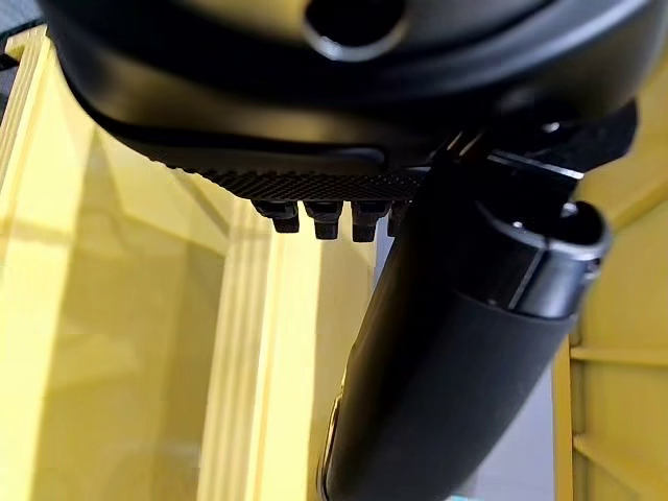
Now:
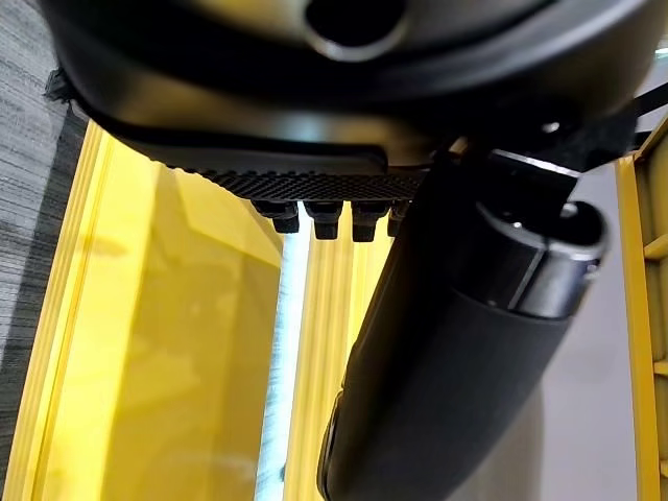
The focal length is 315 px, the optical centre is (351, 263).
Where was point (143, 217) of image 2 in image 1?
[72, 198]
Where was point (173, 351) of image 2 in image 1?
[109, 338]
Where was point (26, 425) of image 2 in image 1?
out of view
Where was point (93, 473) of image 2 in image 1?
[21, 460]
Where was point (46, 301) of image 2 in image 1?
out of view
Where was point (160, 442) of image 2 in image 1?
[95, 430]
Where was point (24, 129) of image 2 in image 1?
out of view
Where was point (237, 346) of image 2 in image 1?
[182, 333]
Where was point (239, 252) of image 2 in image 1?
[183, 239]
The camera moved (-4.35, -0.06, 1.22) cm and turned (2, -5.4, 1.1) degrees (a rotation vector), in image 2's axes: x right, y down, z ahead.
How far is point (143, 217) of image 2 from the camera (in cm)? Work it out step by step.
In image 1: (72, 198)
Lens distortion: small
With the camera's turn undone = (72, 198) rotated by (-2, 5.4, -1.1) degrees = (121, 218)
Disparity in x = 121 - 143 = -22 px
Pixels from centre = 121 - 351 = -230 px
Depth = (focal length * move right - pixels from centre * move ahead) / disparity = (315 * (-4.35) - (-230) * 1.22) / (-22) = (-1370.25 - (-280.6)) / (-22) = -1089.65 / (-22) = 49.5 cm
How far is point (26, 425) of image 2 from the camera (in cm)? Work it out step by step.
In image 1: out of view, so can't triangulate
Estimated depth ≈ 37.7 cm
